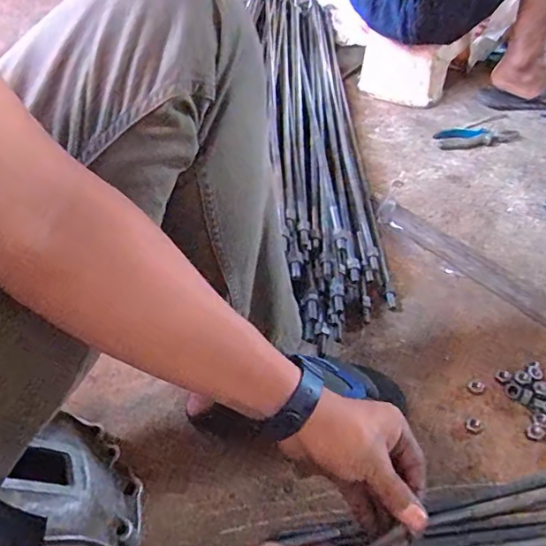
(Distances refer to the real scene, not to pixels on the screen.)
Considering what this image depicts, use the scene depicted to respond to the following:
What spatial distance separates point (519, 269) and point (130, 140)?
0.68 metres

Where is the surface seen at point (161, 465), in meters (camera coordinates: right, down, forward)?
(-0.131, 0.226, 0.597)

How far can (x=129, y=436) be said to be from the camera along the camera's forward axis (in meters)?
0.62

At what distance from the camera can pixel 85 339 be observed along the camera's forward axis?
31.2 cm

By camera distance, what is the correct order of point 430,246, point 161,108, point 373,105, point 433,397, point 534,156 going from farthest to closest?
1. point 373,105
2. point 534,156
3. point 430,246
4. point 433,397
5. point 161,108

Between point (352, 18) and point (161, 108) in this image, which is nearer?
point (161, 108)

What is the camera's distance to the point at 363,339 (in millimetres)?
712

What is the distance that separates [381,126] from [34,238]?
99.5cm

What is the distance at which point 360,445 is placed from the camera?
36.1 centimetres

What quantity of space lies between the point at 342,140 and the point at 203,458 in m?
0.67

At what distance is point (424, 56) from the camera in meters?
1.13

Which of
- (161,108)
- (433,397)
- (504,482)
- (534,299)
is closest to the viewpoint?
(161,108)

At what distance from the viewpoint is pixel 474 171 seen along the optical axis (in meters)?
0.98

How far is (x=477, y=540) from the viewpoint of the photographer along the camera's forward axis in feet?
1.67

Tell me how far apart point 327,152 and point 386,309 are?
357 mm

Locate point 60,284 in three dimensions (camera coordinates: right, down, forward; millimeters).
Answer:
(-122, 6, 288)

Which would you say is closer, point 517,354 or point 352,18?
point 517,354

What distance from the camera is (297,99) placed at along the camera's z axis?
3.506ft

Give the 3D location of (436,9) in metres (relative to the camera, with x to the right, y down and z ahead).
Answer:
(0.342, -0.550, 1.027)

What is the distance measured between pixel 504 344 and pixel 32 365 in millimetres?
589

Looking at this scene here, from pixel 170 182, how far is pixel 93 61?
9.2cm

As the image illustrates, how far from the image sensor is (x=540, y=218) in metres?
0.89

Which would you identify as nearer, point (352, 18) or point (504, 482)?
point (504, 482)
